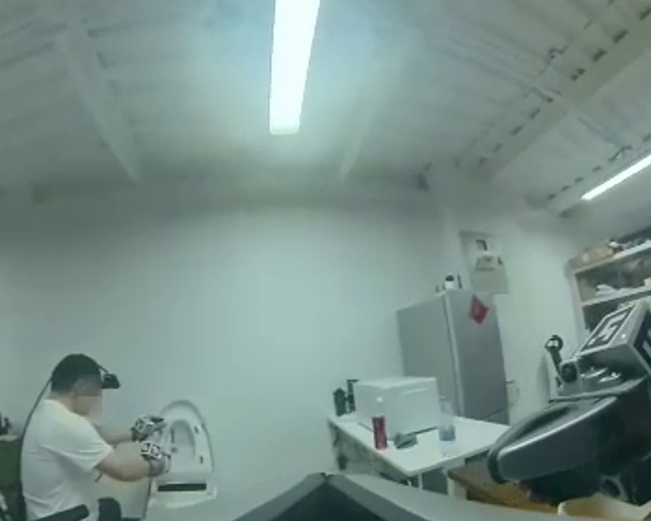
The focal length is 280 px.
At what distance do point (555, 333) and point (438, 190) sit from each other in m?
1.999

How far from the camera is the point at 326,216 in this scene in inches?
95.77

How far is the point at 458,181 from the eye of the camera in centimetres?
274.3

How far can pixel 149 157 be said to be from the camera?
7.166 ft

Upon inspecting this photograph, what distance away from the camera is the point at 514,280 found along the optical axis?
2.461 metres

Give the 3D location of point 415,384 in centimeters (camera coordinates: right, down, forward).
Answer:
(44.5, 58.7, 123.1)

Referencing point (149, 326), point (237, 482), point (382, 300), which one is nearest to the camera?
point (237, 482)

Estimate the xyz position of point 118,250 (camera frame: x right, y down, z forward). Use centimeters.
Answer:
(-162.5, -14.9, 196.2)

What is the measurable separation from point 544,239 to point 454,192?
145.5 centimetres

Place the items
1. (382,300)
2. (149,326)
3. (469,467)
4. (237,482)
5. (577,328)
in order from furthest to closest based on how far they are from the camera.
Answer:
(577,328)
(382,300)
(149,326)
(237,482)
(469,467)

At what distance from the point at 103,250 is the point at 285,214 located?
1508mm

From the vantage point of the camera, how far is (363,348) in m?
2.055

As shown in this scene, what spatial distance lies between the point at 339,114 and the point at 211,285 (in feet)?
5.324

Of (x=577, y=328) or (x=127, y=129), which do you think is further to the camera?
(x=577, y=328)

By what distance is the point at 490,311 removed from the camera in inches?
70.87

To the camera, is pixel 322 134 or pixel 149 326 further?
pixel 322 134

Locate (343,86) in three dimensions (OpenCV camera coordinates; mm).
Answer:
(122, -1238, 1921)

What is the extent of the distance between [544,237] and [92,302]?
463.4cm

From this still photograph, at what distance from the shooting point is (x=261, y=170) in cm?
249.2

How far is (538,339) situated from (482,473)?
235.0cm

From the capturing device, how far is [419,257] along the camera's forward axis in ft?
8.116

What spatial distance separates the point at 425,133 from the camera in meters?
2.390

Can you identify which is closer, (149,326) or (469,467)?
(469,467)
